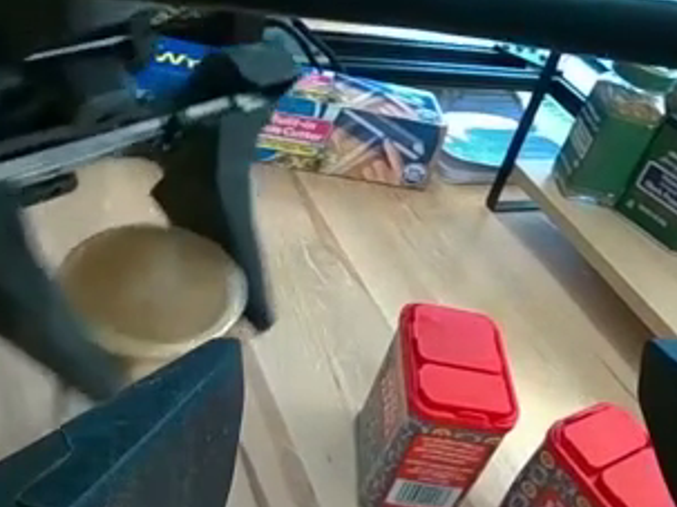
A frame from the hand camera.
depth reading for the spot at x=334, y=77 ... 53.3 centimetres.
point-to-point distance the spot at x=666, y=465–the spot at x=249, y=226 ... 18.5 centimetres.
the spot at x=208, y=110 to the spot at x=526, y=345 straight line ... 27.5 centimetres.
camera-to-spot at x=249, y=226 distance ... 26.0 centimetres.
camera range to the spot at x=660, y=391 ... 9.7 centimetres.
